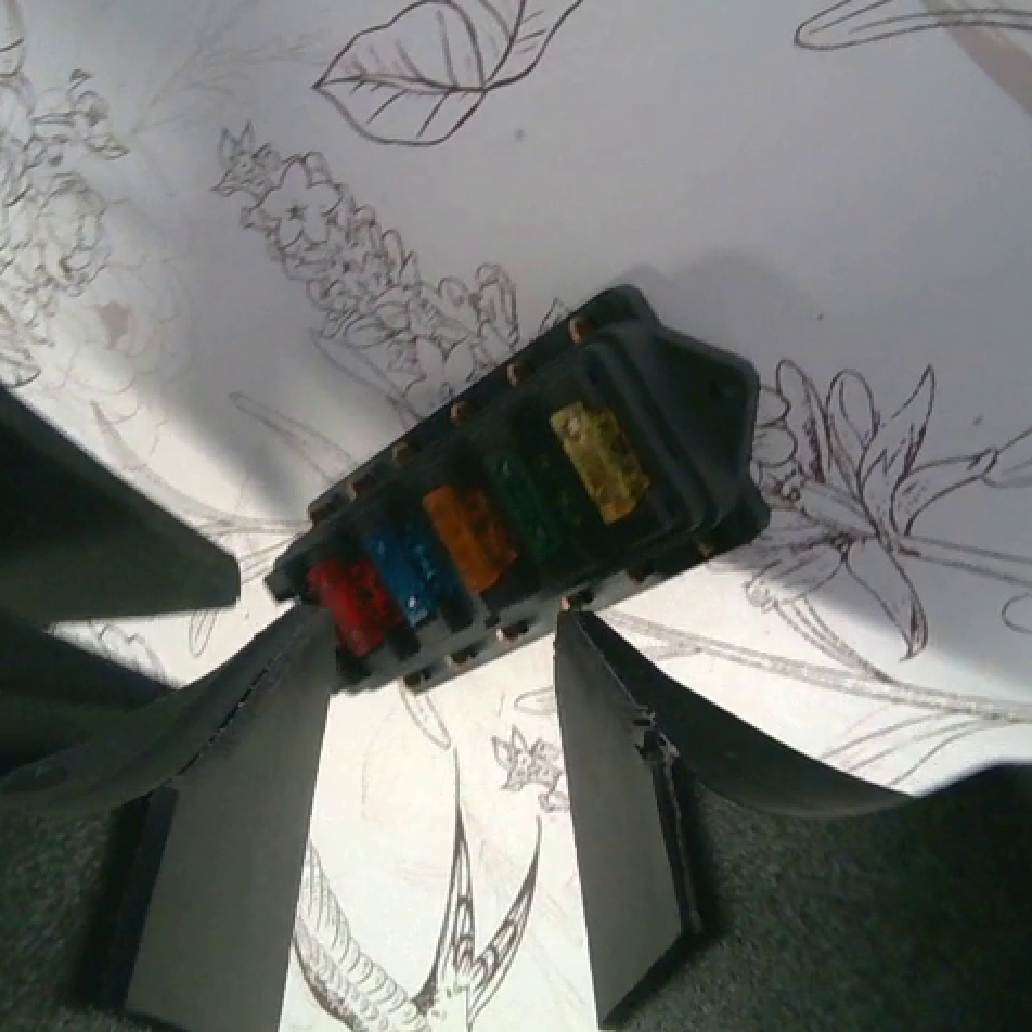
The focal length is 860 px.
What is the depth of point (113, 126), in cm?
21.3
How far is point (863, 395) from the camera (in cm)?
14.3
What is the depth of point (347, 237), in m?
0.187
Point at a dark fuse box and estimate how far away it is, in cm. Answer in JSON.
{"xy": [582, 475], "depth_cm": 13.9}
